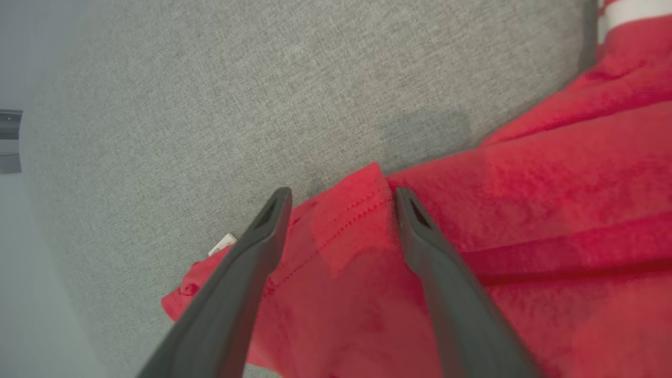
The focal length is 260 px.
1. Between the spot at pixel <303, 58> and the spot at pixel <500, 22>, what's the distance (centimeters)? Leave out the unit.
8.9
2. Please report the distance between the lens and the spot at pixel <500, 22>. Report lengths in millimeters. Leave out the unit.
104
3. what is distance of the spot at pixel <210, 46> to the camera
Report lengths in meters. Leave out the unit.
0.147
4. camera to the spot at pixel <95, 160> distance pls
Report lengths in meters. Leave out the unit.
0.190
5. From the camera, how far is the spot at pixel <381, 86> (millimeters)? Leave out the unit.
120
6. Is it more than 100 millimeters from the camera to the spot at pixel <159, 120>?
yes
